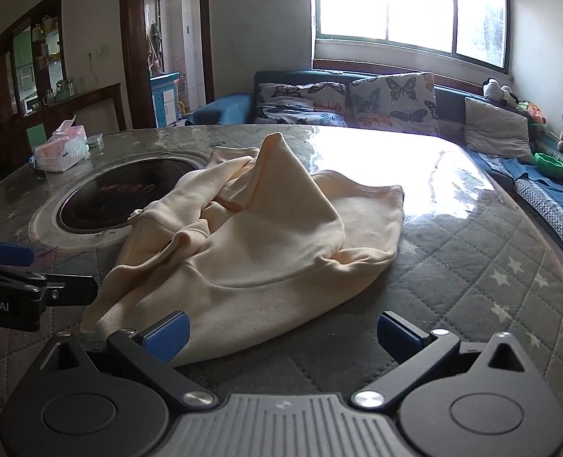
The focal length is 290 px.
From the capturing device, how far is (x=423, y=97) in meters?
1.680

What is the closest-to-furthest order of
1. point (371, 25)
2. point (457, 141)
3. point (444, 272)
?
1. point (444, 272)
2. point (457, 141)
3. point (371, 25)

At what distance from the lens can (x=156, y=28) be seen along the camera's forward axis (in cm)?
308.2

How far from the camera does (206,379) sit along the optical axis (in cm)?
15.9

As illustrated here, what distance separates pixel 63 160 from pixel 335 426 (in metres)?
0.682

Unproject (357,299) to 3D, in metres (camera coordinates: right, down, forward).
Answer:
(0.058, 0.053, 0.213)

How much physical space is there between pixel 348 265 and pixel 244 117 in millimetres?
1739

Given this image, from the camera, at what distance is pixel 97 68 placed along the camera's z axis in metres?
2.052

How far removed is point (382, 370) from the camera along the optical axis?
161 millimetres

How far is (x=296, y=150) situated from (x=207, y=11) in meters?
2.080

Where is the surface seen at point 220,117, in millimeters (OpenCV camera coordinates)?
(-317, -582, 1432)

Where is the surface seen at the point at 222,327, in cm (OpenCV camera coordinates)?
(-3.8, 6.3, 17.8)

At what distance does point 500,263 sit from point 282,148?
254mm

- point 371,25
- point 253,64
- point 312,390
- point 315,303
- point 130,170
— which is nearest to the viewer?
point 312,390

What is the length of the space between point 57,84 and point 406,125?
3.093 meters

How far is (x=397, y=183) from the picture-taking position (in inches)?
15.14

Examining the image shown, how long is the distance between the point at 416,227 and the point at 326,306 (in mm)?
160

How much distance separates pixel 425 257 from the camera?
25.2 centimetres

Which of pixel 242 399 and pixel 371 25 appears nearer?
pixel 242 399

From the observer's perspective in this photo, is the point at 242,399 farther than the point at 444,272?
No

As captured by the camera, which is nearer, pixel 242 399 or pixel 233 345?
pixel 242 399

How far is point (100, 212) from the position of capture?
348 millimetres

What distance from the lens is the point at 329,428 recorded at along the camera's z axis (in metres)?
0.047
